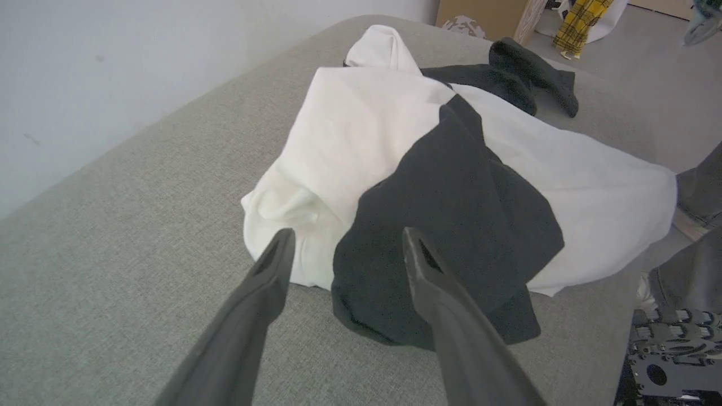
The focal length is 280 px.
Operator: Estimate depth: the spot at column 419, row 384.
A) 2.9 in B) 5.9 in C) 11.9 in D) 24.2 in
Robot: B)
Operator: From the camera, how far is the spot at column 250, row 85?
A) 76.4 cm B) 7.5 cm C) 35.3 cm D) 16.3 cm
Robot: C)
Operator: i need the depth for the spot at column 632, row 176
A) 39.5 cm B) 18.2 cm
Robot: B)
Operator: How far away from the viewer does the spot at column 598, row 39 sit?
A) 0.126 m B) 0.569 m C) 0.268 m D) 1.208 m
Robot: D)
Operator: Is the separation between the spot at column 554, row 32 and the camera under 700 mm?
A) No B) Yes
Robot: A)
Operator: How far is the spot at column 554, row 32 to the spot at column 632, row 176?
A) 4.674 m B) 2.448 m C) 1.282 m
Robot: C)
